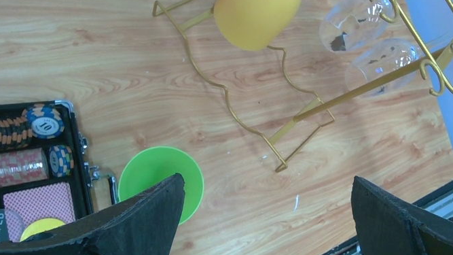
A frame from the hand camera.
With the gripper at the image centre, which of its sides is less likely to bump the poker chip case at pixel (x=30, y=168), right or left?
Right.
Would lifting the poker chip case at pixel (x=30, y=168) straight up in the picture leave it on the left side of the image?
Yes.
